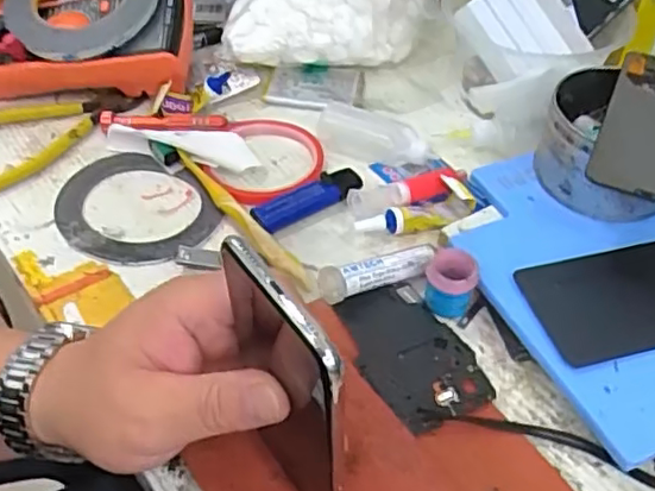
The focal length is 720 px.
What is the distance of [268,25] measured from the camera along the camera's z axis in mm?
607

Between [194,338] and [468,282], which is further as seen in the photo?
[468,282]

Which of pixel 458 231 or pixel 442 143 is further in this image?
pixel 442 143

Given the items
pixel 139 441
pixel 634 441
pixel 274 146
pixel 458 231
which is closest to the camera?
pixel 139 441

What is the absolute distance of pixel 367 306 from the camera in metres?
0.452

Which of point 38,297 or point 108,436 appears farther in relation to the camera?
point 38,297

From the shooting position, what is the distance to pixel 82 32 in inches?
22.42

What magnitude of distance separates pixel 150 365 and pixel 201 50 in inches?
17.00

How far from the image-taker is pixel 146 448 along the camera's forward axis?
0.966 ft

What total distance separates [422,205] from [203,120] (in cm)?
19.1

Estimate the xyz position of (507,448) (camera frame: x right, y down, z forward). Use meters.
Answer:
(0.096, 0.108, 0.388)

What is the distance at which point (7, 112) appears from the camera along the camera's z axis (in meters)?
0.588

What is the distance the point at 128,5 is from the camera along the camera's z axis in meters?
0.614

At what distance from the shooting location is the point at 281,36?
0.603 m

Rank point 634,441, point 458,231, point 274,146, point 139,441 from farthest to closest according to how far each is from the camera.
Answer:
point 274,146 → point 458,231 → point 634,441 → point 139,441

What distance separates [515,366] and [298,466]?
0.508ft

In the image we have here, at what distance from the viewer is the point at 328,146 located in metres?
0.567

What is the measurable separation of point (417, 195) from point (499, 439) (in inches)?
7.71

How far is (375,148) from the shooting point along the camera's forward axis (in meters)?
0.547

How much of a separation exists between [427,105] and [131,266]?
282 mm

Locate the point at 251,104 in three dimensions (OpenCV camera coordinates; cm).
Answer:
(-6.6, -12.2, 61.5)

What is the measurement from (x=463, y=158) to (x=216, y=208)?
204mm

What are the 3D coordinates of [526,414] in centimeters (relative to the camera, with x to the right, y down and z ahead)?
(11.2, 9.5, 40.9)
